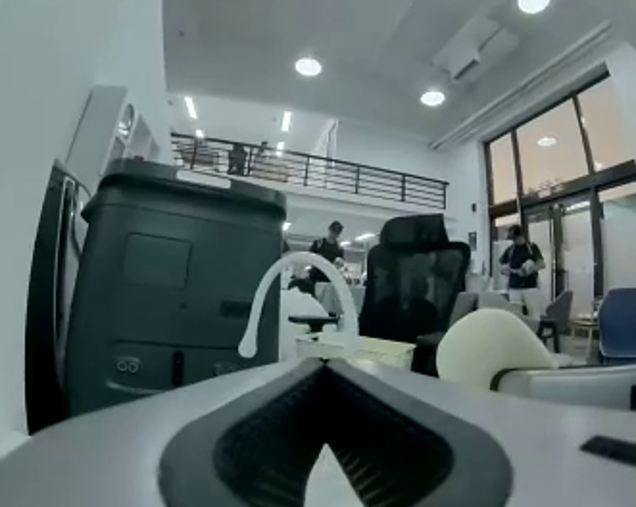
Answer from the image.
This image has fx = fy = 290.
### Please determine whether the point at 489,96 is closer to the camera than the point at 573,198.
Nope

### The point at 314,50 — depth? Give it in feet.
14.4 feet

### Work out how much farther the point at 114,77 lies from the camera than the point at 331,271 does. Give it in feet.
4.2 feet

### Looking at this photo, is the point at 296,323 or the point at 208,183 farther from where the picture was taken?
The point at 296,323

